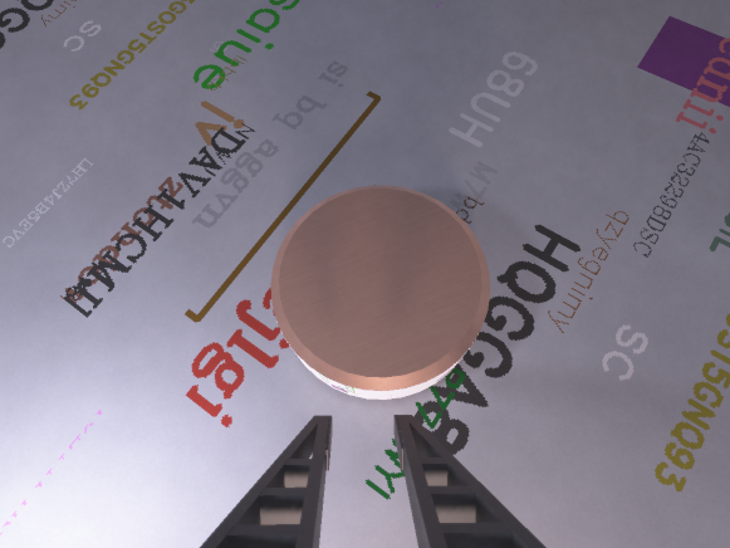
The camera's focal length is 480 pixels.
How far into the scene is pixel 315,328, counting from the camera?
1. 38.3 cm
2. 180.8 cm
3. 83.2 cm
4. 17.6 cm
4. 17.6 cm
How far into the scene is the can @ 380,290, counting from the camera?
1. 18.1 cm
2. 9.2 cm
1. 18.1 cm
How far into the scene is pixel 167,327, counting from the camera?
1. 9.8 cm
2. 46.7 cm
3. 21.4 cm
4. 4.5 cm
3. 21.4 cm
How far into the scene is pixel 215,213, counting from the camera?
1. 60.1 cm
2. 23.5 cm
3. 37.6 cm
2. 23.5 cm
How far into the scene is pixel 579,497, counting from the camera?
1. 8.8 cm
2. 18.5 cm
3. 39.1 cm
4. 4.2 cm
2. 18.5 cm
How far into the scene is pixel 263,32, counting from the camera?
1. 5.5 cm
2. 27.7 cm
3. 9.4 cm
4. 16.1 cm
2. 27.7 cm
Give me the range from the camera to pixel 582,378.
1. 20.1 cm
2. 13.6 cm
1. 20.1 cm
what is distance between pixel 315,328 and the can @ 380,290
1. 1.4 cm
2. 2.8 cm
2. 2.8 cm
